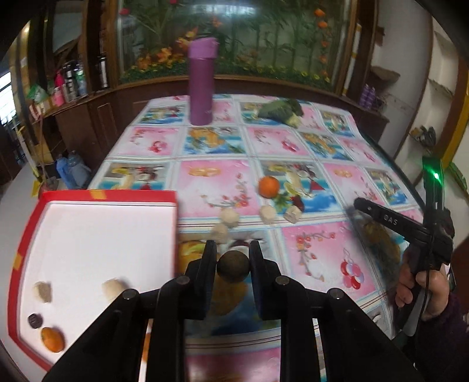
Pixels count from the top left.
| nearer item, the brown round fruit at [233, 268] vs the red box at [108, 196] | brown round fruit |
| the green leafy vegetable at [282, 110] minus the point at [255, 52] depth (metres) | -0.54 |
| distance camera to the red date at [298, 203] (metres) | 0.26 |
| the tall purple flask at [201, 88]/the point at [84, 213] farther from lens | tall purple flask at [201, 88] |
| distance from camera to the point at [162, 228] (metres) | 0.22 |
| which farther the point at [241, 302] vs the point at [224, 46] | point at [224, 46] |
